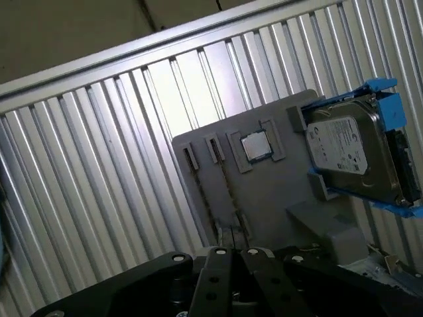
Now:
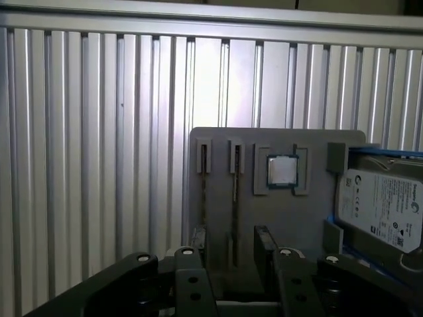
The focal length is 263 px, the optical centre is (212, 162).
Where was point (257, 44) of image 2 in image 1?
[199, 51]
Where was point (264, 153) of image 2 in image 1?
[236, 137]
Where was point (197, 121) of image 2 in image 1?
[173, 131]
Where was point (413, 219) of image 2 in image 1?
[357, 147]
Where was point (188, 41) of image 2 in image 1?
[143, 70]
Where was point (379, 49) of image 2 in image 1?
[300, 16]
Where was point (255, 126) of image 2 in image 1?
[222, 117]
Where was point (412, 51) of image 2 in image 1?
[328, 8]
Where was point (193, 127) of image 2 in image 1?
[172, 137]
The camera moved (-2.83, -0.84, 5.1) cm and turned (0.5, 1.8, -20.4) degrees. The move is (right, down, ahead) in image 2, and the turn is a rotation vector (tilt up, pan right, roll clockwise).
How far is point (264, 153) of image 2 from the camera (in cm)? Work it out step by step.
Same point in image 1: (236, 137)
Lens distortion: small
Corrected for the turn = (236, 137) rotated by (-0.5, -1.8, 20.4) degrees = (235, 148)
Shift in x = 235 - 264 = -29 px
Pixels from centre = 235 - 212 = 23 px
Depth = (focal length * move right - pixels from centre * move ahead) / shift = (263 * (-2.83) - 23 * 5.1) / (-29) = (-744.29 - 117.3) / (-29) = -861.59 / (-29) = 29.7 cm
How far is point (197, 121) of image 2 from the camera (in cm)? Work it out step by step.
Same point in image 1: (173, 131)
Lens distortion: small
Corrected for the turn = (173, 131) rotated by (-0.5, -1.8, 20.4) degrees = (178, 120)
Shift in x = 178 - 197 = -19 px
Pixels from centre = 178 - 212 = -34 px
Depth = (focal length * move right - pixels from centre * move ahead) / shift = (263 * (-2.83) - (-34) * 5.1) / (-19) = (-744.29 - (-173.4)) / (-19) = -570.89 / (-19) = 30.0 cm
